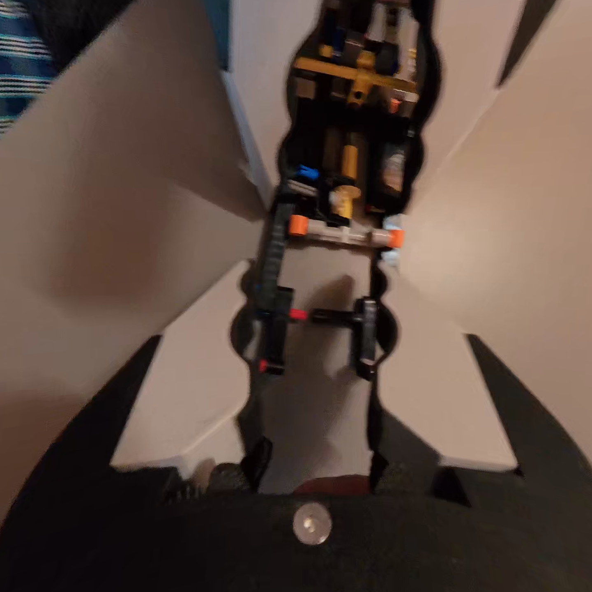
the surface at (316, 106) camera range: 162 mm
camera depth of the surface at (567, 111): 182 mm
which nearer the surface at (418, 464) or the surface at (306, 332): the surface at (418, 464)
